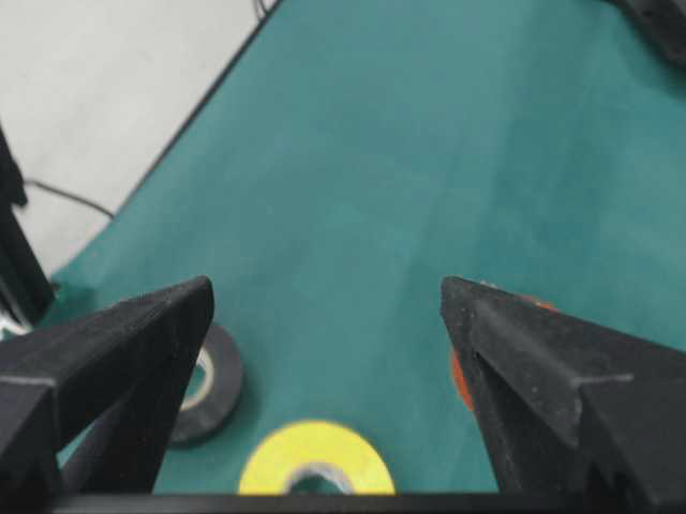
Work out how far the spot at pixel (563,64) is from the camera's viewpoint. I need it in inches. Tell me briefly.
The spot at pixel (563,64) sits 20.4 in from the camera.
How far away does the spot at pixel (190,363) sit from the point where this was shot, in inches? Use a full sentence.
In camera coordinates, the spot at pixel (190,363) has a depth of 5.6 in.
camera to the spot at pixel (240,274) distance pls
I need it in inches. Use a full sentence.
The distance from the camera to the spot at pixel (240,274) is 15.6 in.
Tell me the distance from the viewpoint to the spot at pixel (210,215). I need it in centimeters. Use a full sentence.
The spot at pixel (210,215) appears at a camera distance of 41.3 cm.
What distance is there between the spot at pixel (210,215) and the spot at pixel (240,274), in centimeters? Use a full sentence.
The actual distance between the spot at pixel (210,215) and the spot at pixel (240,274) is close to 4.4 cm.
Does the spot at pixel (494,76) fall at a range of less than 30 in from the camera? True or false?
true
